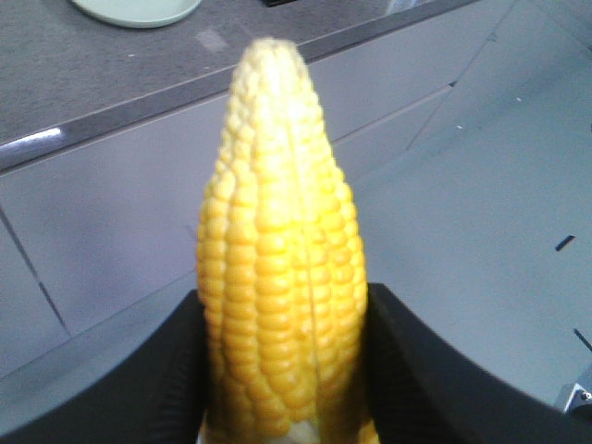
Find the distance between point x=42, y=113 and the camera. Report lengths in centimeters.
51.3 centimeters
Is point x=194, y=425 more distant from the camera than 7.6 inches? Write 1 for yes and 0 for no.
0
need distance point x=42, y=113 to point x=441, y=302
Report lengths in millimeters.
1279 millimeters
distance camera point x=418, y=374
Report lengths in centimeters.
7.7 centimeters
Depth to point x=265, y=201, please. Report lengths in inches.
3.7 inches
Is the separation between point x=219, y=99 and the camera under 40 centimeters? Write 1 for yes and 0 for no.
0
